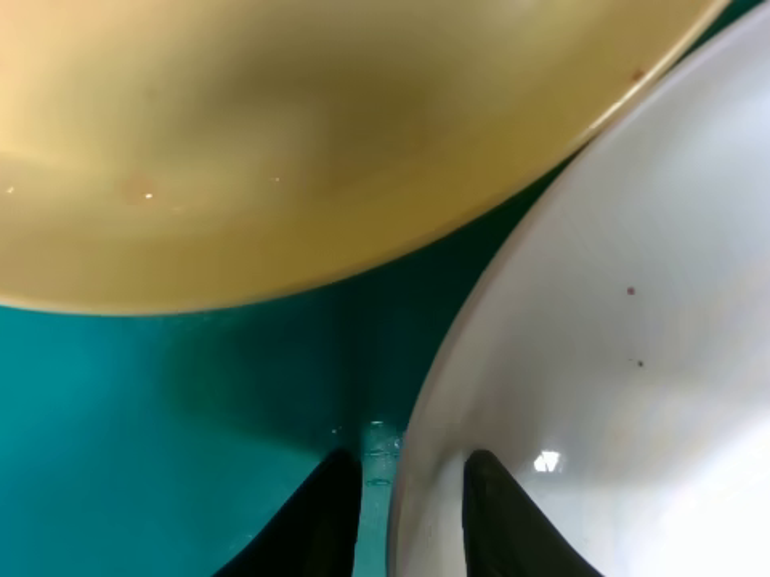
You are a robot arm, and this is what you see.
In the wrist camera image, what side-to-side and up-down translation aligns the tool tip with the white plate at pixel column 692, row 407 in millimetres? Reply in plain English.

Roughly 54 mm to the right and 9 mm up.

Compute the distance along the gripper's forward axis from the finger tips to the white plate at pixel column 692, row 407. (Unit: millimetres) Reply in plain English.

About 8 mm along the axis.

